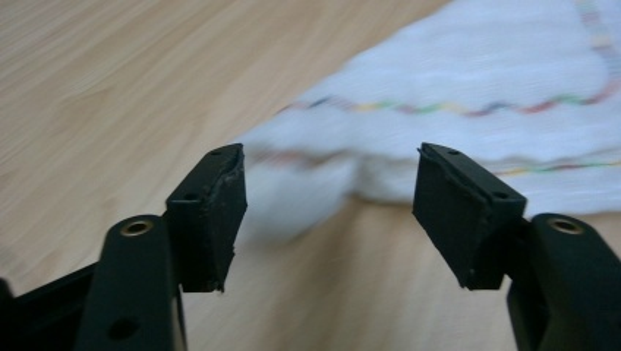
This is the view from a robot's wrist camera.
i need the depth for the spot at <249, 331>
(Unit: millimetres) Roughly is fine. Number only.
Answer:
129
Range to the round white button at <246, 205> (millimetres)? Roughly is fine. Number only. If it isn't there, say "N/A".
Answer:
N/A
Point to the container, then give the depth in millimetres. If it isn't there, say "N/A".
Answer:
N/A
